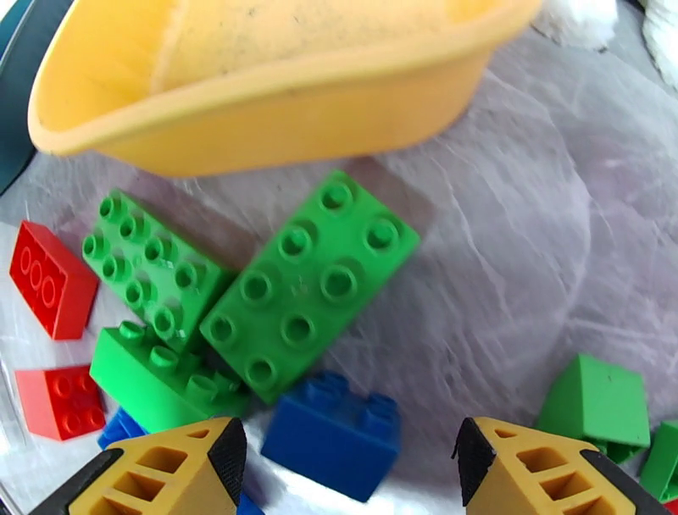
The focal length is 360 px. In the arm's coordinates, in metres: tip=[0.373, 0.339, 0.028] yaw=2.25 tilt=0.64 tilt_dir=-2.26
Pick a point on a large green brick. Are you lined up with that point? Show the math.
Large green brick: at (309, 285)
Spot straight below the gripper: (356, 437)
Gap right in the image: about -0.012 m
Gap up in the image: about 0.042 m
Image right, in the arm's axes = (cos(yaw), sin(yaw)) = (cos(2.25), sin(2.25)) = (-0.628, 0.778)
Image up, in the arm's axes = (-sin(yaw), cos(yaw)) = (-0.778, -0.628)
Move = gap right * image right + gap up * image up = -0.012 * (-0.628, 0.778) + 0.042 * (-0.778, -0.628) = (-0.025, -0.036) m
Target = tip + move = (0.373, 0.339) + (-0.025, -0.036) = (0.348, 0.303) m
Length of the move = sqrt((-0.025)^2 + (-0.036)^2) = 0.044 m
Lined up (within 0.02 m)? 0.044 >= 0.02, so no
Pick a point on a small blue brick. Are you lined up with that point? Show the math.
Small blue brick: at (330, 436)
Spot straight below the gripper: (356, 437)
Gap right in the image: about -0.004 m
Gap up in the image: about 0.005 m
Image right, in the arm's axes = (cos(yaw), sin(yaw)) = (cos(2.25), sin(2.25)) = (-0.628, 0.778)
Image up, in the arm's axes = (-sin(yaw), cos(yaw)) = (-0.778, -0.628)
Move = gap right * image right + gap up * image up = -0.004 * (-0.628, 0.778) + 0.005 * (-0.778, -0.628) = (-0.001, -0.006) m
Target = tip + move = (0.373, 0.339) + (-0.001, -0.006) = (0.372, 0.333) m
Length of the move = sqrt((-0.001)^2 + (-0.006)^2) = 0.006 m
Lined up (within 0.02 m)? 0.006 < 0.02, so yes
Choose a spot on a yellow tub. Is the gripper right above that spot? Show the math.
Yellow tub: at (280, 110)
Spot straight below the gripper: (356, 437)
Gap right in the image: about -0.011 m
Gap up in the image: about 0.076 m
Image right, in the arm's axes = (cos(yaw), sin(yaw)) = (cos(2.25), sin(2.25)) = (-0.628, 0.778)
Image up, in the arm's axes = (-sin(yaw), cos(yaw)) = (-0.778, -0.628)
Move = gap right * image right + gap up * image up = -0.011 * (-0.628, 0.778) + 0.076 * (-0.778, -0.628) = (-0.052, -0.056) m
Target = tip + move = (0.373, 0.339) + (-0.052, -0.056) = (0.321, 0.283) m
Length of the move = sqrt((-0.052)^2 + (-0.056)^2) = 0.076 m
Lined up (within 0.02 m)? 0.076 >= 0.02, so no
